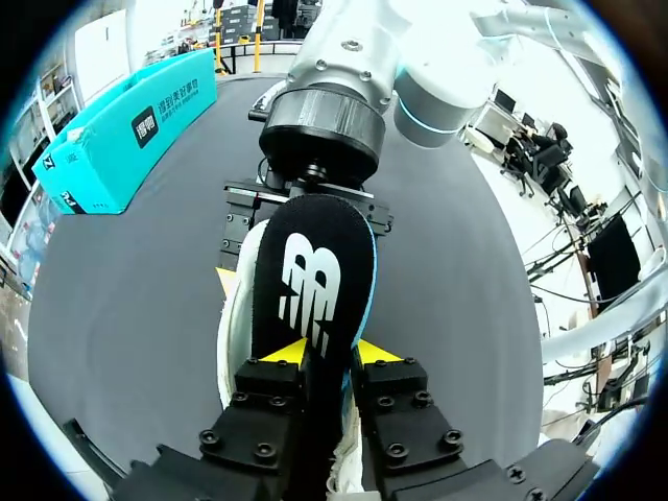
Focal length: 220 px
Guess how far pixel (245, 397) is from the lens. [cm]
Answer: 6.6 centimetres.
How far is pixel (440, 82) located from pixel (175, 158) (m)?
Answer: 0.401 metres.
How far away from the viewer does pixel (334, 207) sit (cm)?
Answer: 9.7 centimetres.
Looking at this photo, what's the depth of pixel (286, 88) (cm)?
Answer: 16.3 centimetres.
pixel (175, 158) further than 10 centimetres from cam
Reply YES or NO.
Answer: YES.
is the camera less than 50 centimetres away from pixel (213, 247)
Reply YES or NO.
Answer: YES.
